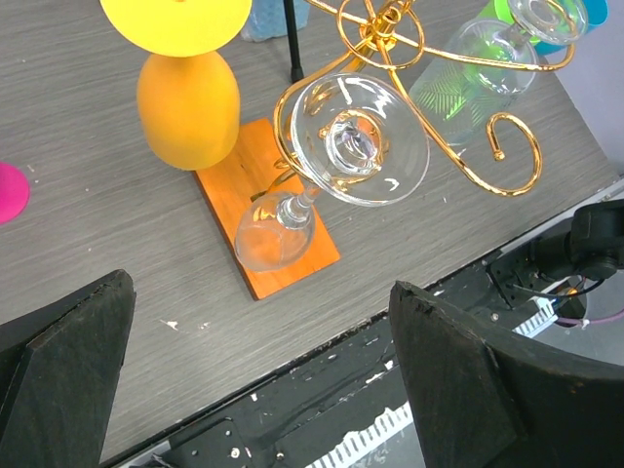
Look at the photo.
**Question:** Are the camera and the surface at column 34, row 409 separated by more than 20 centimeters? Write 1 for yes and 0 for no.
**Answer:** 0

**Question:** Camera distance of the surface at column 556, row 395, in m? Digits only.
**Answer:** 0.066

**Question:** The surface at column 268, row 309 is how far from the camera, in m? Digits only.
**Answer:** 0.511

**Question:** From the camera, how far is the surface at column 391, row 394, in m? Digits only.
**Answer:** 0.532

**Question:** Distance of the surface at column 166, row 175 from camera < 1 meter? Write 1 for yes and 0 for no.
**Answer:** 1

